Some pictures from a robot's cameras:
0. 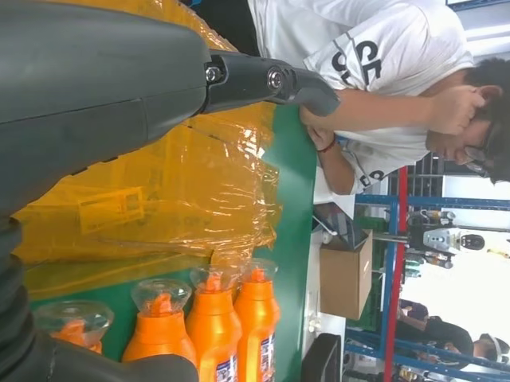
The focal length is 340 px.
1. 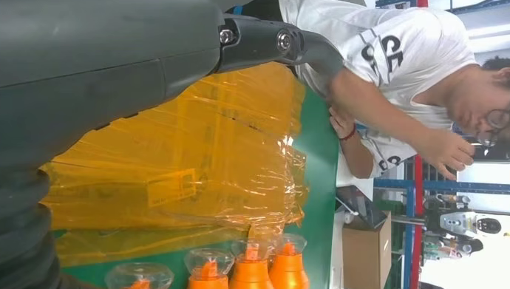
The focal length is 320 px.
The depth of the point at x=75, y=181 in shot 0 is 295 millimeters.
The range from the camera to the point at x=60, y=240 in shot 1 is 272 millimeters.
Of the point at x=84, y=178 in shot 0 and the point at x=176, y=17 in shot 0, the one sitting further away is the point at x=176, y=17 in shot 0.
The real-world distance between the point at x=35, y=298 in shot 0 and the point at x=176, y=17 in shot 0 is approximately 326 millimeters.
